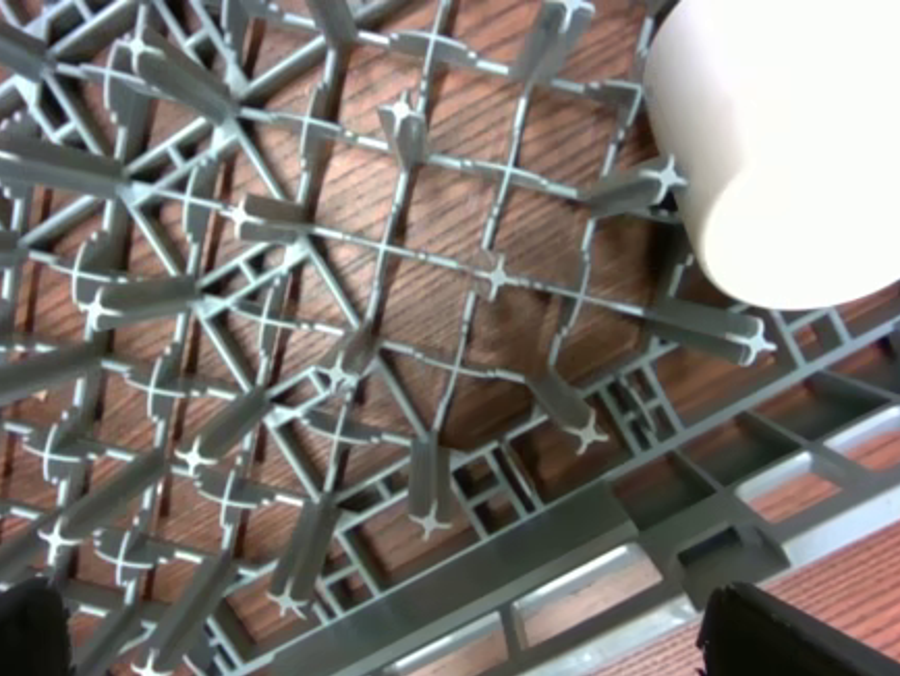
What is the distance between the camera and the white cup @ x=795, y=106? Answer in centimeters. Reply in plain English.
The white cup @ x=795, y=106 is at a depth of 16.2 cm.
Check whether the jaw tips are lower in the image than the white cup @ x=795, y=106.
Yes.
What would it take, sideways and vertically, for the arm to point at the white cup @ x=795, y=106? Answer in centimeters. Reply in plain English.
The in-plane displacement between the gripper axis and the white cup @ x=795, y=106 amounts to 9.9 cm right and 6.2 cm up.
